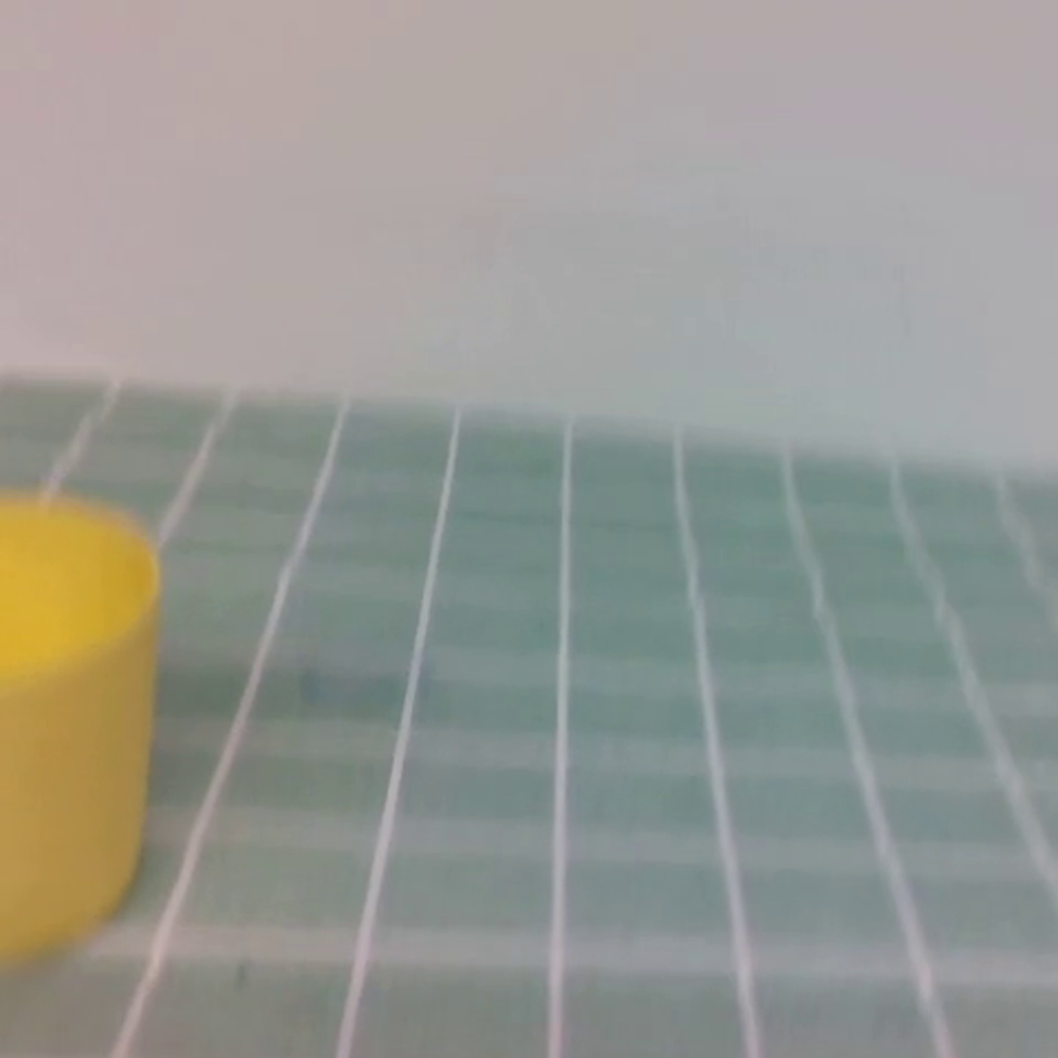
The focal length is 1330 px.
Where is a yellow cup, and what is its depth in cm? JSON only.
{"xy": [67, 715], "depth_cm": 28.8}
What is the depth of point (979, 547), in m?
0.563
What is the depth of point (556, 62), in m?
0.536
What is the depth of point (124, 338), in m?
0.578
